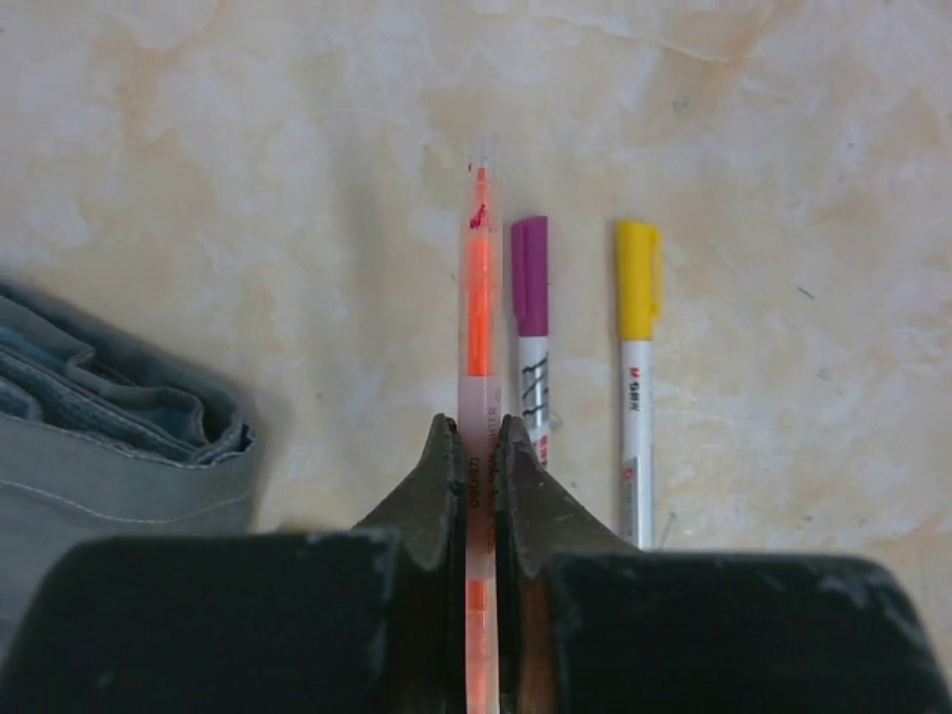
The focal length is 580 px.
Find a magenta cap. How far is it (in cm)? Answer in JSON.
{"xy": [530, 231], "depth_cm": 19.4}
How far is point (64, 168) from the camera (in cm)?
19.4
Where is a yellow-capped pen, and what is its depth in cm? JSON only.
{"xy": [635, 238], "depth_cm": 19.7}
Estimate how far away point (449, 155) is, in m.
0.20
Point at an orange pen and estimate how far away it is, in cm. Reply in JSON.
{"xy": [481, 326], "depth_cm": 12.6}
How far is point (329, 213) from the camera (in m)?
0.20
